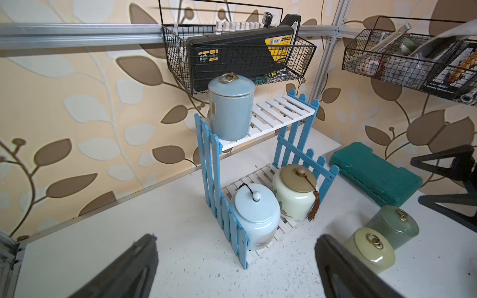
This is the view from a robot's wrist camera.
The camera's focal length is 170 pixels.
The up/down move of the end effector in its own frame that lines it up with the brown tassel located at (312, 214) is 27.5 cm down.
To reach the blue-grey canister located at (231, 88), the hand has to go left.
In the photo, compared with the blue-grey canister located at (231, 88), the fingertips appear lower.
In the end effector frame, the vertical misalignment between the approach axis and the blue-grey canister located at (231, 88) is 4.9 cm up.
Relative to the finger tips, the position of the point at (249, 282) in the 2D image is lower.
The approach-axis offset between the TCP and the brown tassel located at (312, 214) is 27.2 cm.
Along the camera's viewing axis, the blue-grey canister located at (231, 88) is 25.7 cm out.
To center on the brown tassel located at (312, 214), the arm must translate right.
